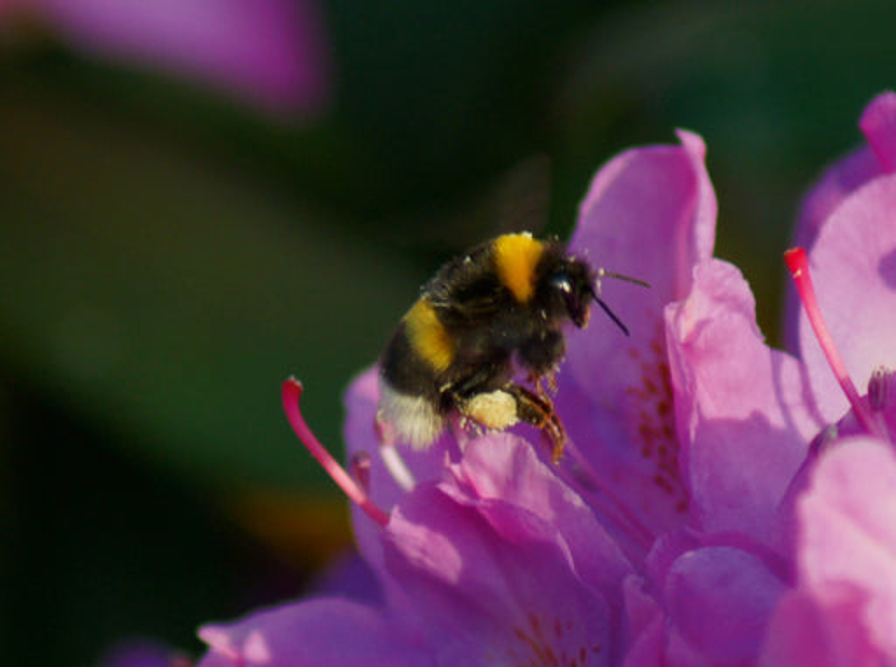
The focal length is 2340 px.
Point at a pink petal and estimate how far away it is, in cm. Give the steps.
Pixel: (634, 368)
Endpoints: (644, 547), (651, 147)
Apparent size = √((651 - 644)² + (547 - 147)²) = 400 px
Actual size ≈ 2.7 cm
Distance = focal length · actual size / apparent size = 2340 · 2.7 / 400 = 15.8 cm
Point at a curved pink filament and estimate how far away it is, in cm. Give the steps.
Pixel: (324, 456)
Endpoints: (282, 386), (384, 526)
Apparent size = √((384 - 282)² + (526 - 386)²) = 173 px
Actual size ≈ 1.1 cm
Distance = focal length · actual size / apparent size = 2340 · 1.1 / 173 = 14.9 cm
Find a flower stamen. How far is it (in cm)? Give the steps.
Pixel: (825, 337)
Endpoints: (788, 251), (870, 433)
Apparent size = √((870 - 788)² + (433 - 251)²) = 200 px
Actual size ≈ 1.2 cm
Distance = focal length · actual size / apparent size = 2340 · 1.2 / 200 = 14.0 cm
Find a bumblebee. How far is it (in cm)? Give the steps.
Pixel: (487, 342)
Endpoints: (389, 429), (578, 258)
Apparent size = √((578 - 389)² + (429 - 258)²) = 255 px
Actual size ≈ 1.7 cm
Distance = focal length · actual size / apparent size = 2340 · 1.7 / 255 = 15.6 cm
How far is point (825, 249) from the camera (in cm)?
14.4
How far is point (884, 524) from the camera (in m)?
0.119
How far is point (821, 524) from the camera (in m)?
0.118
